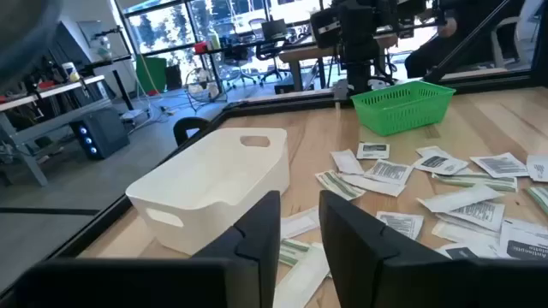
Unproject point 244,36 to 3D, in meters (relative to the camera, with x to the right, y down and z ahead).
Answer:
(-0.517, -1.981, 4.547)

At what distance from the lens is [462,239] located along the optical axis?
277mm

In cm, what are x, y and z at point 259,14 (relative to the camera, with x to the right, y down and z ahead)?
(-27.4, -231.5, 447.8)

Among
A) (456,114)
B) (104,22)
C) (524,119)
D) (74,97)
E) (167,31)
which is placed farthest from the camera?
(167,31)

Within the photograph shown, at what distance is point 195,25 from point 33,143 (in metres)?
2.98

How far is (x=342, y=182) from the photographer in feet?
1.34

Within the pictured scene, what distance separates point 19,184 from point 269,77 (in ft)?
12.62

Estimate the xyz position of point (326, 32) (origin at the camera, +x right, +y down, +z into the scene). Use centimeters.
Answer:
(9.5, -23.3, 51.9)

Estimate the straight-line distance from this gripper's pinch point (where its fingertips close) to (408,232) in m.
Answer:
0.24

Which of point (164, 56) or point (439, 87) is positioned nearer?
point (439, 87)

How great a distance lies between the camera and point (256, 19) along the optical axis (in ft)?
14.81

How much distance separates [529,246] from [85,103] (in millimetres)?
4465

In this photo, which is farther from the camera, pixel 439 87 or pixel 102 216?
pixel 439 87

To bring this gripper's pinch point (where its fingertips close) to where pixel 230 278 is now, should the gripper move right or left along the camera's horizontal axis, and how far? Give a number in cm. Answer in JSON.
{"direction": "left", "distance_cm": 1.6}

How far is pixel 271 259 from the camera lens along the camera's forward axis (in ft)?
0.25

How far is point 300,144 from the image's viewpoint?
1.830ft

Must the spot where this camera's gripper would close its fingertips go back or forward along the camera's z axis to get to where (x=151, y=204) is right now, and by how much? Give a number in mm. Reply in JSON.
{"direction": "forward", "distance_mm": 192}

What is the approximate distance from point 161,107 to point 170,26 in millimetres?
1422

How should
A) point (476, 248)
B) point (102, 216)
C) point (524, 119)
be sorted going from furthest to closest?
point (524, 119) → point (102, 216) → point (476, 248)

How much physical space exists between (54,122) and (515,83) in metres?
4.08

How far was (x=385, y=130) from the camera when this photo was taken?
50.7cm

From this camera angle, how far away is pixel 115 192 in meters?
2.53

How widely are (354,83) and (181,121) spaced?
44.4cm

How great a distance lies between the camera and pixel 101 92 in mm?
3766

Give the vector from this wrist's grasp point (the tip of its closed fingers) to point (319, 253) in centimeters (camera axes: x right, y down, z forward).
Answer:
(3.7, 8.6, 19.0)

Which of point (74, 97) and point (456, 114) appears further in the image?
point (74, 97)

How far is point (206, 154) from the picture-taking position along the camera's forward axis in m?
0.45
